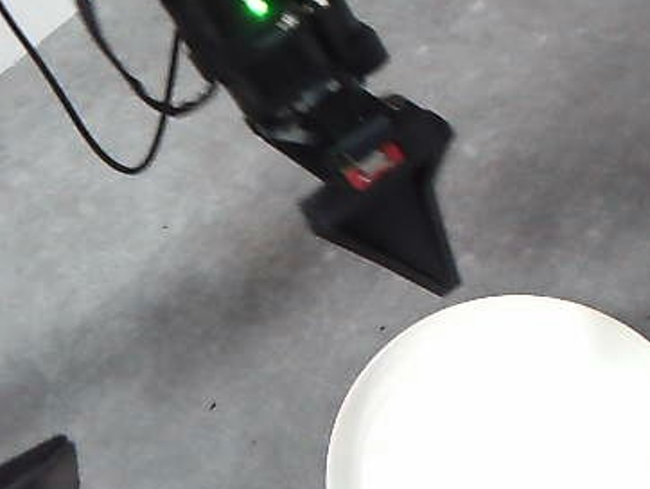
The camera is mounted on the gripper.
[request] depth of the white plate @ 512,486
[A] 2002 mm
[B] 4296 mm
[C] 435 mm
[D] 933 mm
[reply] [C]
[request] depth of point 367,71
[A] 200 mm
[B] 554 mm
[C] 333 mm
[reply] [C]
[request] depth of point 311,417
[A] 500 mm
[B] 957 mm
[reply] [A]
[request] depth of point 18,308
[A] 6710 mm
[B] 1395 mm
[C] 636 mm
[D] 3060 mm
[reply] [C]
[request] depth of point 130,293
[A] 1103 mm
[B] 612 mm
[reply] [B]
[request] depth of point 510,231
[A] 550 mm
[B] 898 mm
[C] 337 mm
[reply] [A]
